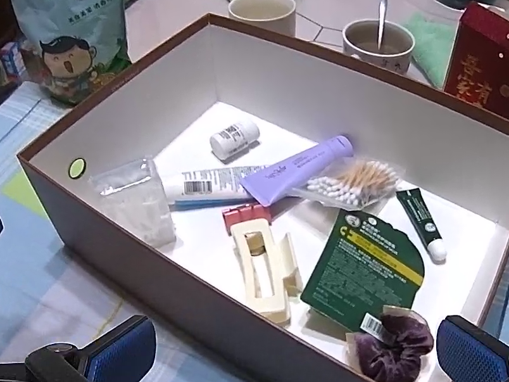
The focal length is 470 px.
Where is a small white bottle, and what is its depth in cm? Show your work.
Pixel: (235, 139)
Opposite edges: (212, 153), (257, 126)
Span in the image = sqrt((257 - 212)**2 + (153 - 126)**2) = 52 px
Physical span ~ 5.3 cm
Distance from the camera = focal length * physical span / span in the image = 470 * 5.3 / 52 = 47.9 cm
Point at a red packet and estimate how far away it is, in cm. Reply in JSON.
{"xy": [502, 73], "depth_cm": 40.3}
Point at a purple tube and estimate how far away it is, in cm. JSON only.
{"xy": [298, 169], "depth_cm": 43.4}
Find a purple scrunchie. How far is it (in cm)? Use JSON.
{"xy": [395, 355], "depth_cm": 33.0}
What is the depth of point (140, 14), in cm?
68.3
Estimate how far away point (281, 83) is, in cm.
46.6
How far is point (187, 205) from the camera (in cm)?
43.9
